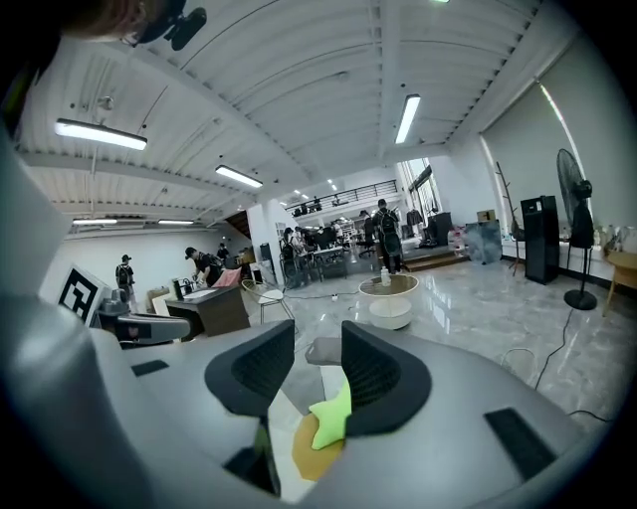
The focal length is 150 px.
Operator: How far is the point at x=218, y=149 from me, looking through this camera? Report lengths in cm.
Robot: 187.2 cm
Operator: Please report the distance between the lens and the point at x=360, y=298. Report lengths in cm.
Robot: 218.3 cm
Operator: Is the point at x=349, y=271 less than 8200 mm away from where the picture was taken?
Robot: yes
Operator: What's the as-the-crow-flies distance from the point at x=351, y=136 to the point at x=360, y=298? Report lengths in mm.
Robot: 2855 mm
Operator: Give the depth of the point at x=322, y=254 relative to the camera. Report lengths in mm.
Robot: 3638 mm
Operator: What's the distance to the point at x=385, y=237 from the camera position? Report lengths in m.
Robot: 2.813 m
